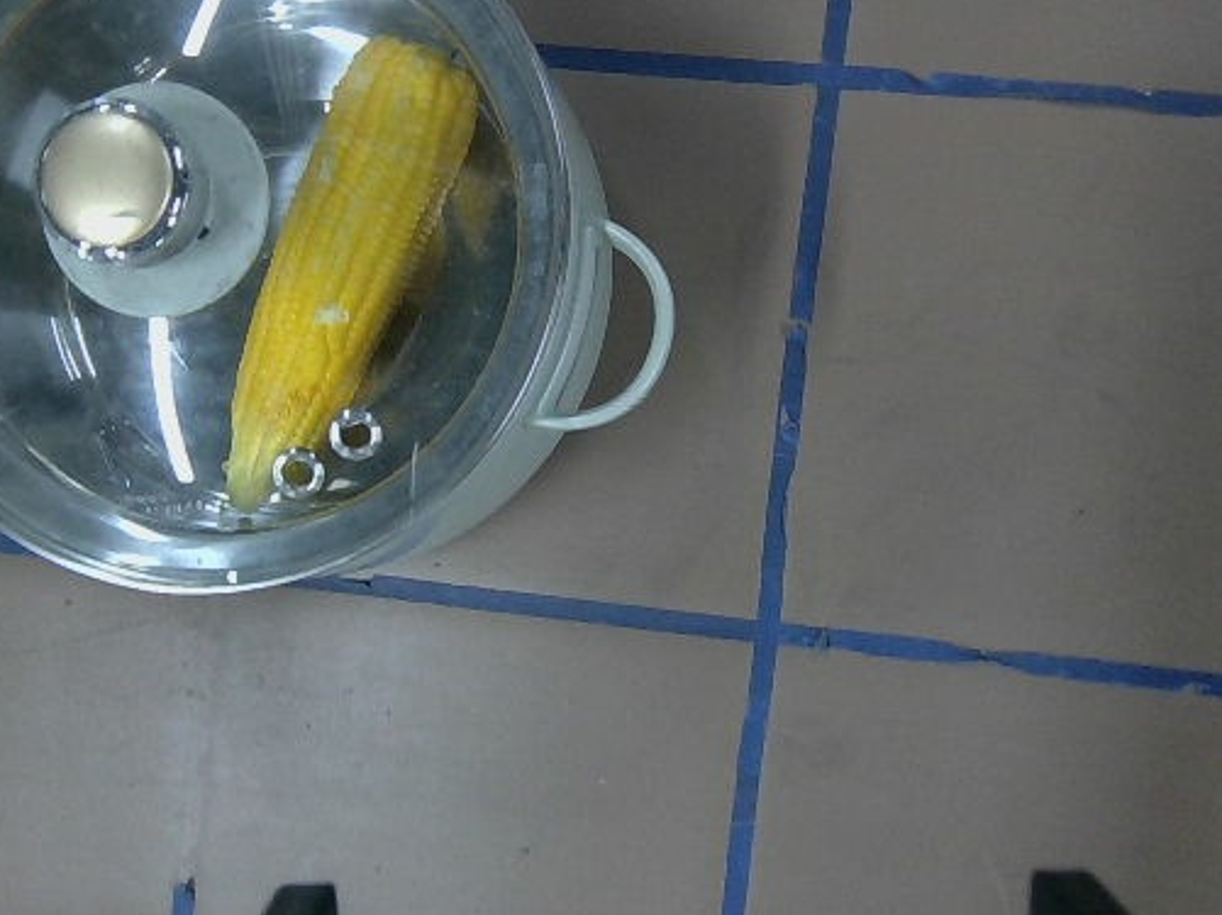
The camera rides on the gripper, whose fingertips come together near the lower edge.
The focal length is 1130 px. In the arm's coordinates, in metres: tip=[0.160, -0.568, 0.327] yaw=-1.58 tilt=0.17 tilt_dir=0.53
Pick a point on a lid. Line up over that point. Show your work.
Lid: at (37, 184)
Where the gripper would land: (692, 649)
Gap right in the picture ≈ -0.171 m
Gap up in the picture ≈ 0.149 m
Picture right, in the arm's axes = (cos(yaw), sin(yaw)) = (cos(-1.58), sin(-1.58)) = (-0.009, -1.000)
Picture up, in the arm's axes = (-sin(yaw), cos(yaw)) = (1.000, -0.009)
Move = gap right × picture right + gap up × picture up = -0.171 × (-0.009, -1.000) + 0.149 × (1.000, -0.009) = (0.151, 0.170) m
Target = tip + move = (0.160, -0.568) + (0.151, 0.170) = (0.311, -0.398) m
Length of the move = √(0.151² + 0.170²) = 0.227 m
Lined up already (within 0.02 m)? 0.227 ≥ 0.02, so no
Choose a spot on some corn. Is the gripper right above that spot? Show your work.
Corn: at (389, 150)
Where the gripper would land: (692, 649)
Gap right in the picture ≈ -0.100 m
Gap up in the picture ≈ 0.186 m
Picture right, in the arm's axes = (cos(yaw), sin(yaw)) = (cos(-1.58), sin(-1.58)) = (-0.009, -1.000)
Picture up, in the arm's axes = (-sin(yaw), cos(yaw)) = (1.000, -0.009)
Move = gap right × picture right + gap up × picture up = -0.100 × (-0.009, -1.000) + 0.186 × (1.000, -0.009) = (0.187, 0.098) m
Target = tip + move = (0.160, -0.568) + (0.187, 0.098) = (0.347, -0.470) m
Length of the move = √(0.187² + 0.098²) = 0.211 m
Lined up (within 0.02 m)? 0.211 ≥ 0.02, so no
